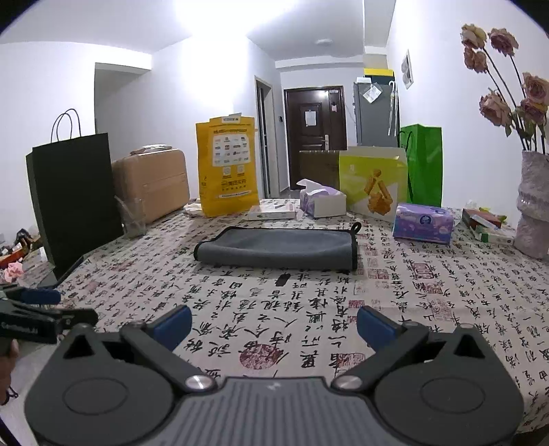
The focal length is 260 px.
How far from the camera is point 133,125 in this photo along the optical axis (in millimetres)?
3147

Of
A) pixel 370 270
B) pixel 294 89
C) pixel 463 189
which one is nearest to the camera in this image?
pixel 370 270

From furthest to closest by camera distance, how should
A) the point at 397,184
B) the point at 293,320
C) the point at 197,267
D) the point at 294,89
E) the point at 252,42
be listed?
1. the point at 294,89
2. the point at 252,42
3. the point at 397,184
4. the point at 197,267
5. the point at 293,320

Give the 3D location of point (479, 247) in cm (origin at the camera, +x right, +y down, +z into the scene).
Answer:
(45.9, -0.1, 43.9)

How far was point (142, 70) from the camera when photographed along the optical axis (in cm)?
270.0

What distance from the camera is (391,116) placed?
2.64 m

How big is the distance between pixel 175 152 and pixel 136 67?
318.8 cm

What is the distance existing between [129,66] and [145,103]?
2.248ft

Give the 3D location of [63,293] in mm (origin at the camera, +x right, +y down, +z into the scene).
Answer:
(-421, 91, 369)

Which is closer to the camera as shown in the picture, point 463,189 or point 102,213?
point 102,213

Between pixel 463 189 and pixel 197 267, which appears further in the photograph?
pixel 463 189

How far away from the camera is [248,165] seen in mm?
761

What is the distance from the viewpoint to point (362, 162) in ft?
2.10

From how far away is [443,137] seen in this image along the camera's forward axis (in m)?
1.23

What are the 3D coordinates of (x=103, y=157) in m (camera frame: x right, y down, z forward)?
(-0.490, -0.255, 0.574)

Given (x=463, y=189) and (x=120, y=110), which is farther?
(x=120, y=110)

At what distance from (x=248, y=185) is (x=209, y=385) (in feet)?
2.52

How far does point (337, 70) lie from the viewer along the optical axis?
388.2 cm

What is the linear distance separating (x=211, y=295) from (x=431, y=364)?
13.36 inches

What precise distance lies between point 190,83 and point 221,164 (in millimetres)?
2932

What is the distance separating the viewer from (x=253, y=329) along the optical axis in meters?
0.29

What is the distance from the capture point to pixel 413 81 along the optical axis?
5.440ft

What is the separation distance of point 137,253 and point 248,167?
16.42 inches
